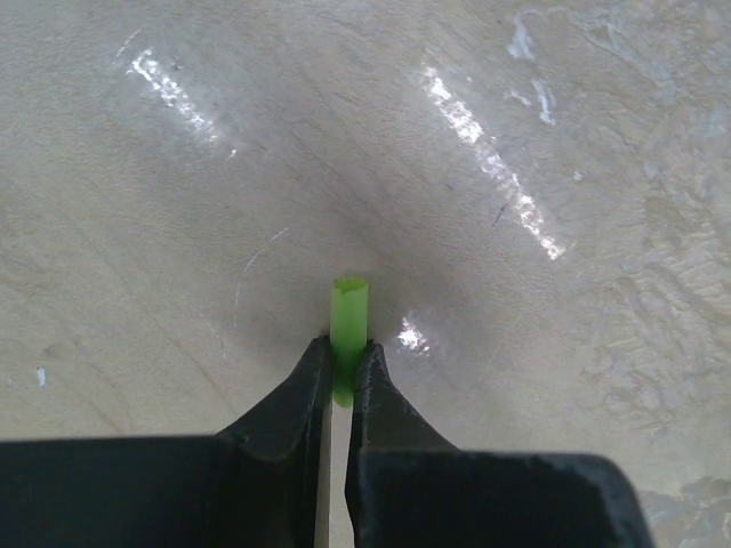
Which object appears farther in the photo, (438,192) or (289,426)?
(438,192)

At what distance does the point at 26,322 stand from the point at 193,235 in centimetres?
6.7

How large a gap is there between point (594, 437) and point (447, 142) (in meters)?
0.127

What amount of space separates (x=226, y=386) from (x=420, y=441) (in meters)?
0.103

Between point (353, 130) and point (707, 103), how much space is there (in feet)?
0.322

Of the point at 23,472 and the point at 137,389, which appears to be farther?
the point at 137,389

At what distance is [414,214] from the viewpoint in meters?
0.133

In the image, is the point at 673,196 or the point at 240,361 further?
the point at 240,361

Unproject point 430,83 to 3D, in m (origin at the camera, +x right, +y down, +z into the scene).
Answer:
(0.015, -0.052, 0.118)

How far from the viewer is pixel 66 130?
0.398 ft

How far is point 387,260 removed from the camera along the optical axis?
0.139 meters

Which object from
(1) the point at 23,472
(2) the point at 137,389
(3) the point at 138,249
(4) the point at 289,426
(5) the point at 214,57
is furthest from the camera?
(2) the point at 137,389

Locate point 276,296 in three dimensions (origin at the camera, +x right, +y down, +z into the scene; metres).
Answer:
(-0.031, 0.006, 0.143)

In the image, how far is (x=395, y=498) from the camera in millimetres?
34

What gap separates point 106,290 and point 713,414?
220 mm

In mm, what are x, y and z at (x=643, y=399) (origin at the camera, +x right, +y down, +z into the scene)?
(100, 45, 163)

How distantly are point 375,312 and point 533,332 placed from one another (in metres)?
0.054

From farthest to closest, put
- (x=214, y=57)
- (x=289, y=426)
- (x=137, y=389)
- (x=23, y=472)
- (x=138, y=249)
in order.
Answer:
(x=137, y=389) > (x=138, y=249) > (x=214, y=57) > (x=289, y=426) > (x=23, y=472)

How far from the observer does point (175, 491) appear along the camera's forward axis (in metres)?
0.033

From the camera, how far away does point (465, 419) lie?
0.541ft

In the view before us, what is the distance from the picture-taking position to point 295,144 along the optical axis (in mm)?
124

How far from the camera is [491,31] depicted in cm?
11.4

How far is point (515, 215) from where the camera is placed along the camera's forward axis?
0.134 m
